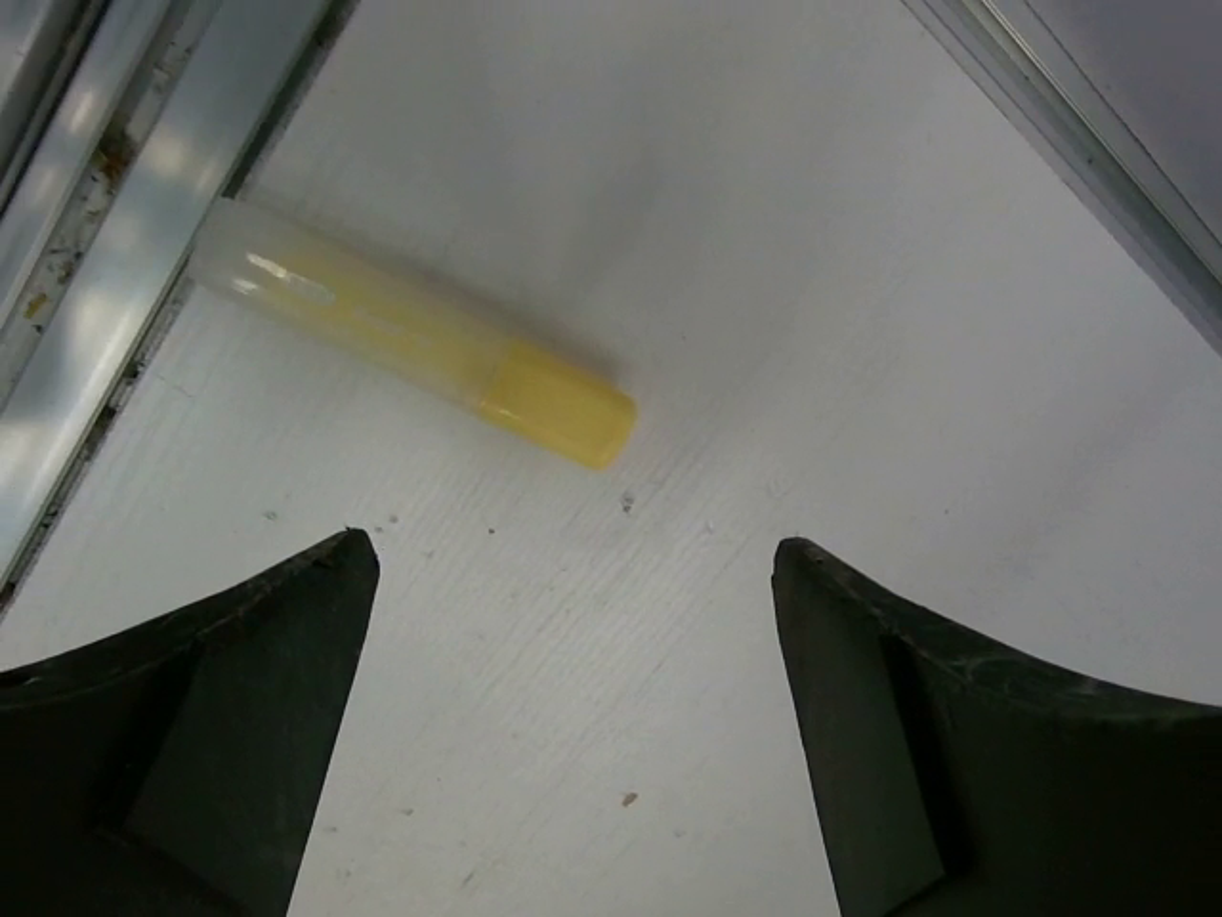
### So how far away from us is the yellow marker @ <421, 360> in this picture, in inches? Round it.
Roughly 7 in.

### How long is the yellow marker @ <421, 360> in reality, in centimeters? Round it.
Somewhere around 12 cm.

